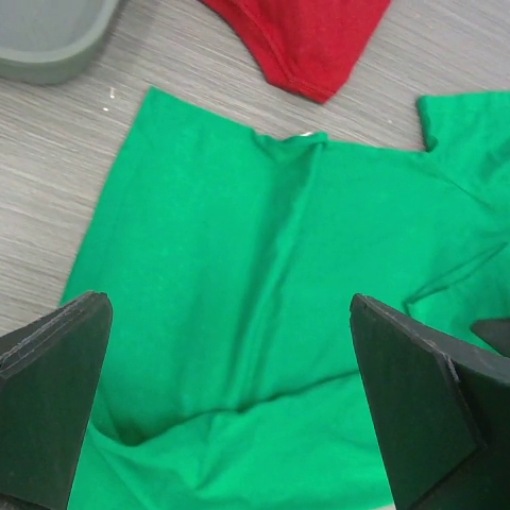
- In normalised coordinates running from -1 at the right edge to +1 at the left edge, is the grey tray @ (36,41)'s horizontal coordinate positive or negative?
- positive
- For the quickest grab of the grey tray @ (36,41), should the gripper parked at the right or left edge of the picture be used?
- left
